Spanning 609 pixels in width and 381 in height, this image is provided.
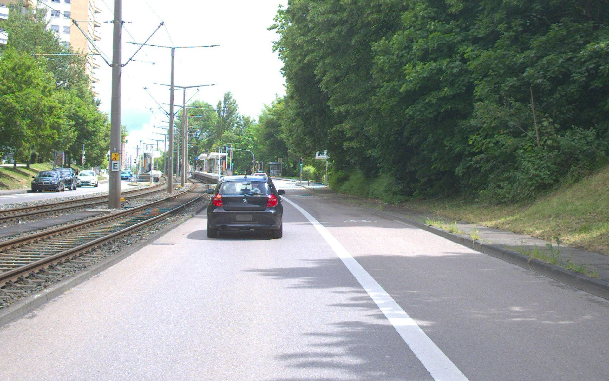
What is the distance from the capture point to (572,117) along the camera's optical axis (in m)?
31.5

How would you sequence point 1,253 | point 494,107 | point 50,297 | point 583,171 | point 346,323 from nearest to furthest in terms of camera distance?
1. point 346,323
2. point 50,297
3. point 1,253
4. point 583,171
5. point 494,107

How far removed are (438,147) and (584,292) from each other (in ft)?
82.8

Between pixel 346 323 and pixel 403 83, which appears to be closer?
pixel 346 323

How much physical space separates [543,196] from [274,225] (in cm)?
1002

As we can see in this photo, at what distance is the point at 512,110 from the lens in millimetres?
32393

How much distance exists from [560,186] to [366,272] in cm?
1511

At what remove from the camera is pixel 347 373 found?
8370 mm

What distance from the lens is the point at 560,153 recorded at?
31.0m

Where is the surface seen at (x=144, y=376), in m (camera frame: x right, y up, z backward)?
(-1.19, -1.42, -8.19)

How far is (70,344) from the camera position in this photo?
9529mm

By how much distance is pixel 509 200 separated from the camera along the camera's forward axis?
3395 centimetres

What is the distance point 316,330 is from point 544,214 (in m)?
18.2

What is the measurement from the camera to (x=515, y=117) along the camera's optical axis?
3219 cm

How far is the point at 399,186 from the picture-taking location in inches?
1921

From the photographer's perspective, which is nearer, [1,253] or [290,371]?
[290,371]

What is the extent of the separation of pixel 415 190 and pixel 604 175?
58.6 feet

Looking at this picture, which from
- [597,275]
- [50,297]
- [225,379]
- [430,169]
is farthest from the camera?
[430,169]

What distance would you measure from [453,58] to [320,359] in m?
28.9

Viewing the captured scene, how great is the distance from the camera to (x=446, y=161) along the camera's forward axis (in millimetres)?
39586

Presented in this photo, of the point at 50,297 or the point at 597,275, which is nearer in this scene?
the point at 50,297

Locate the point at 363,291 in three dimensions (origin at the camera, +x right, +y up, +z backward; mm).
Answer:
(790, -1350, -14025)

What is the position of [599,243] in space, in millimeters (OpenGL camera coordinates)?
(5504, -1040, -20150)
